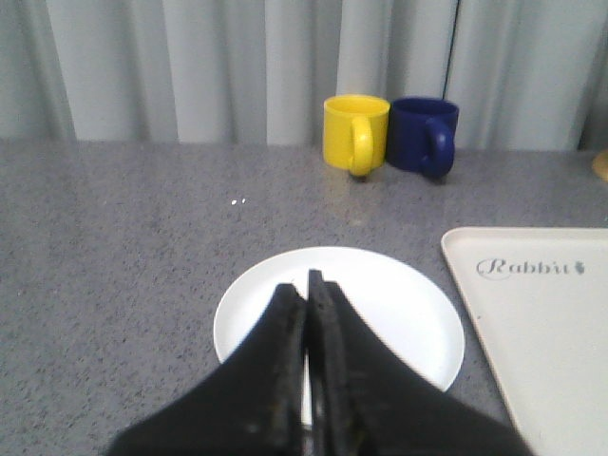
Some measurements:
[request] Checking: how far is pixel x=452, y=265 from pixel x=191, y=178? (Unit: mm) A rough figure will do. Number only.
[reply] 346
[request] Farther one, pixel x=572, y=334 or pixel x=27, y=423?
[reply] pixel x=572, y=334
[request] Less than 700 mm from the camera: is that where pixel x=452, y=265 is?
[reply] Yes.
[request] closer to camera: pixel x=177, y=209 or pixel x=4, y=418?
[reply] pixel x=4, y=418
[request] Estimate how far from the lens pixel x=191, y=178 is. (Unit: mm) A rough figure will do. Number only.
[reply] 603
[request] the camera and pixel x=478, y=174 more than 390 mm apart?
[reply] Yes.
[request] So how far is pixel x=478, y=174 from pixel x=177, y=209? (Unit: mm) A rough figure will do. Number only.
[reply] 387
